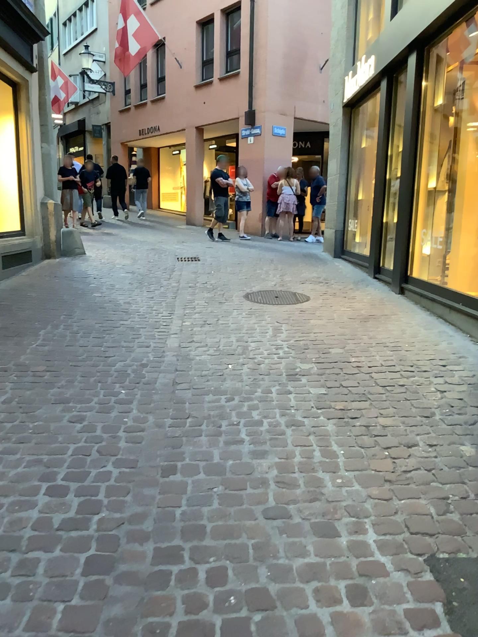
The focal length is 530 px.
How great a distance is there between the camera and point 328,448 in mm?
2510

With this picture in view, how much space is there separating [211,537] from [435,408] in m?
1.62

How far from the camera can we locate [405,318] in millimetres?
4727

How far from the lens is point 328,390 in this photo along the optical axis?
318cm

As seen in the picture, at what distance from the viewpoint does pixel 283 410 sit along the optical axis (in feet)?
9.57

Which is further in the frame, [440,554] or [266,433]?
[266,433]

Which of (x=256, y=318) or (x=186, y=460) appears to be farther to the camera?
(x=256, y=318)

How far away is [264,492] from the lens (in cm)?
213

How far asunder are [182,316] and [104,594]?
10.9ft

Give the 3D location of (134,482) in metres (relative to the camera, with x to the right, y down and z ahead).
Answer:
(-0.43, 0.71, 2.19)

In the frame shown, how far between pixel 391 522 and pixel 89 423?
5.03 feet

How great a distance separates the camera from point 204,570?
1.71 metres

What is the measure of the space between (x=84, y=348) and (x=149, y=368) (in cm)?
64

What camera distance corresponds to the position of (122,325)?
14.6ft

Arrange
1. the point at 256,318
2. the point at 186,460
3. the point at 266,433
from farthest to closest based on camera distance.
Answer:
1. the point at 256,318
2. the point at 266,433
3. the point at 186,460

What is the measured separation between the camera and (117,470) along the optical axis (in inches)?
89.8

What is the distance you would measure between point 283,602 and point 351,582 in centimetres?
23

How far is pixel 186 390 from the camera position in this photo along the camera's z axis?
3170 mm

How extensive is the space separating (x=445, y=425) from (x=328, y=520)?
42.3 inches

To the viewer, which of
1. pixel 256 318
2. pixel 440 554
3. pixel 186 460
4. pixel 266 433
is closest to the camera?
pixel 440 554

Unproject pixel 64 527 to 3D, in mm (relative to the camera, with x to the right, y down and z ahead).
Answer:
(-621, 775, 1901)

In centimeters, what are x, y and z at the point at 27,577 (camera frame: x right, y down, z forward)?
(-66, 83, 166)
